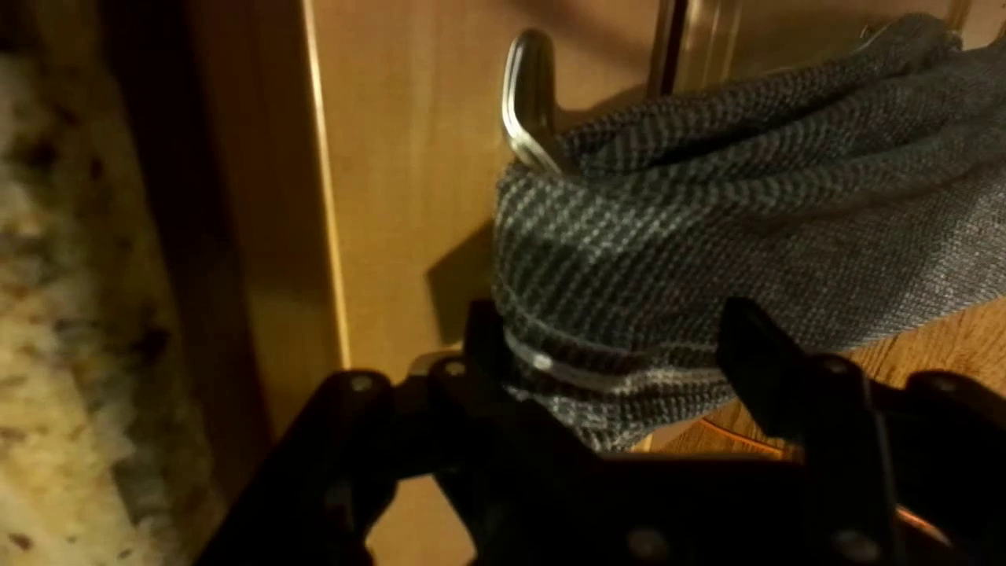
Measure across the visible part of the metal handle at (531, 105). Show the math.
Actual size ≈ 3.2 cm
Opposite edges: (518, 34), (543, 171)
Apparent size = √((543 − 518)² + (171 − 34)²) = 139 px
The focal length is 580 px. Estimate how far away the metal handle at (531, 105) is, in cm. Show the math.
Distance from the camera = focal length × actual size / apparent size = 580 × 3.2 / 139 = 13.4 cm
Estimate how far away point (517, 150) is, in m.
0.144
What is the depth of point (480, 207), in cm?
14.9
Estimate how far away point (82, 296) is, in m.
0.080
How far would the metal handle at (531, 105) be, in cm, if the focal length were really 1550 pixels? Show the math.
Distance from the camera = focal length × actual size / apparent size = 1550 × 3.2 / 139 = 35.7 cm
